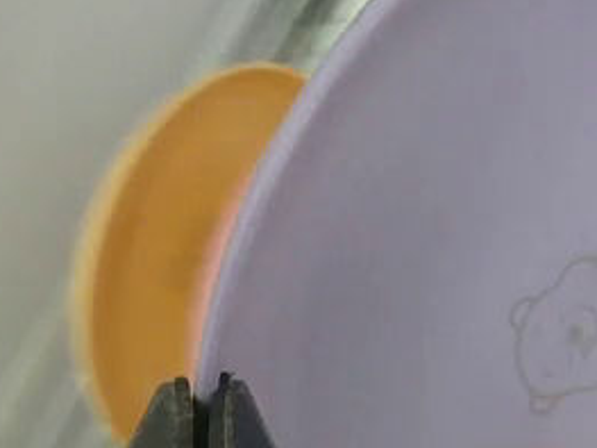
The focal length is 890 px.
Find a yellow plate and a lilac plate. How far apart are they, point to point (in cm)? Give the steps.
Yellow plate: at (185, 167), depth ≈ 39.2 cm
Lilac plate: at (568, 308), depth ≈ 19.6 cm
Offset in the image plane ≈ 10.8 cm
Depth offset = 39.2 − 19.6 = 19.6 cm
Straight-line distance = √(offset in the image plane² + depth offset²) = √(10.8² + 19.6²) = 22.4 cm
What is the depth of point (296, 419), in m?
0.165
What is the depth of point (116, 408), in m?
0.380
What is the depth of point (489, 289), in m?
0.185
